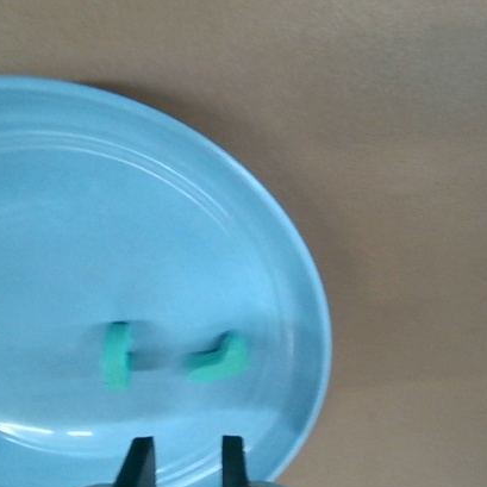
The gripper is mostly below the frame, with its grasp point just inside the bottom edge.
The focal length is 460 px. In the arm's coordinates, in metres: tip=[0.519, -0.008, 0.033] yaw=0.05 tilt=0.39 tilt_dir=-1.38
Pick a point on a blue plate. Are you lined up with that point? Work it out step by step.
Blue plate: pixel (16, 216)
Going straight down, the gripper lands at: (187, 395)
Gap right in the image ≈ -0.054 m
Gap up in the image ≈ 0.082 m
Image right, in the arm's axes = (cos(yaw), sin(yaw)) = (cos(0.05), sin(0.05)) = (0.999, 0.050)
Image up, in the arm's axes = (-sin(yaw), cos(yaw)) = (-0.050, 0.999)
Move = gap right × image right + gap up × image up = -0.054 × (0.999, 0.050) + 0.082 × (-0.050, 0.999) = (-0.058, 0.079) m
Goal = tip + move = (0.519, -0.008) + (-0.058, 0.079) = (0.461, 0.071) m
Distance to move = √((-0.058)² + 0.079²) = 0.098 m
Lined up (within 0.02 m)? 0.098 ≥ 0.02, so no
